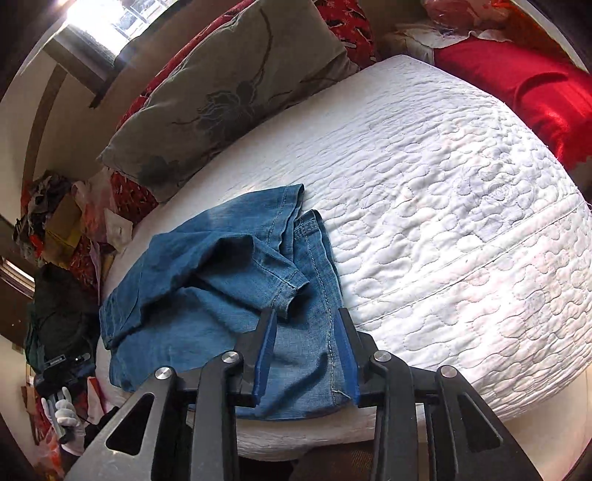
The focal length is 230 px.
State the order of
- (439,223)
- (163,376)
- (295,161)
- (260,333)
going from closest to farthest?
(163,376)
(260,333)
(439,223)
(295,161)

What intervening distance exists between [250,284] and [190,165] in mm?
455

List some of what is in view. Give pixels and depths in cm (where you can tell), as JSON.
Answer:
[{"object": "jeans", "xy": [207, 296], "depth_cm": 24.2}, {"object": "red cushion", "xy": [533, 88]}]

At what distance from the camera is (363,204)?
8.47 inches

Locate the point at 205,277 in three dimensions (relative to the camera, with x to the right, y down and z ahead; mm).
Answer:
(-112, 26, 248)

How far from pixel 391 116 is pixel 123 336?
1.940 ft

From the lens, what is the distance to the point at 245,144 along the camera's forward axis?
1.391ft

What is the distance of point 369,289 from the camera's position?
17.9cm

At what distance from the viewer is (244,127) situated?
17.67 inches

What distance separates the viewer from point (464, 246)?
0.148 metres

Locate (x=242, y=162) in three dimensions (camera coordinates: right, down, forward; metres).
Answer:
(-0.106, -0.167, 0.383)

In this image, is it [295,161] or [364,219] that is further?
[295,161]

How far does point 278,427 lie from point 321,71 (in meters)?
0.576

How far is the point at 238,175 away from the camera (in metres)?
0.364

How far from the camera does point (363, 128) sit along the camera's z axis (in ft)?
0.863

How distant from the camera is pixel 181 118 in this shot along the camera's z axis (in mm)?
381

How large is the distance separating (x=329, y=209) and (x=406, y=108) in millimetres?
190

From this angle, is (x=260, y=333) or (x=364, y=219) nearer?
(x=260, y=333)
